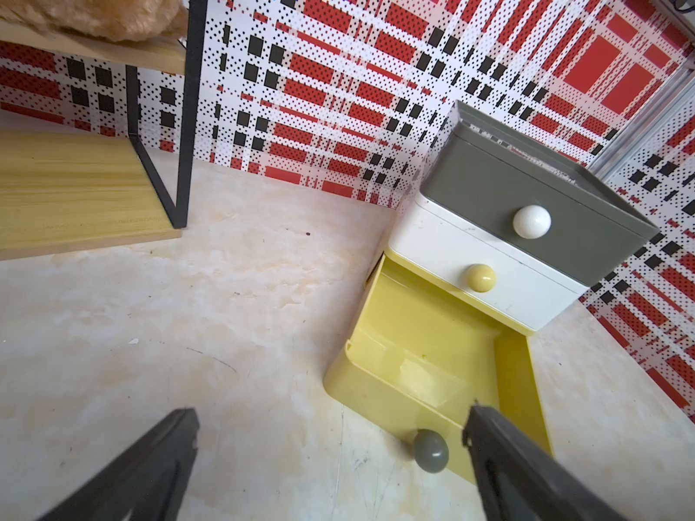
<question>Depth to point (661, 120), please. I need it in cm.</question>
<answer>About 61.6 centimetres.</answer>
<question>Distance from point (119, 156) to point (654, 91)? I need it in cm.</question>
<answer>My estimate is 95.0 centimetres.</answer>
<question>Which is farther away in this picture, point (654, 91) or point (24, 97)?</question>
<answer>Probably point (654, 91).</answer>
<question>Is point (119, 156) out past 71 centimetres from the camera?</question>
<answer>No</answer>
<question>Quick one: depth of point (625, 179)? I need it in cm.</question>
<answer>Estimated at 67.0 centimetres.</answer>
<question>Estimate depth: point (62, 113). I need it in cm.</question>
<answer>Roughly 39.3 centimetres from the viewpoint.</answer>
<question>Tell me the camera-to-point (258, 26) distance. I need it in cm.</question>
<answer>Somewhere near 39.4 centimetres.</answer>
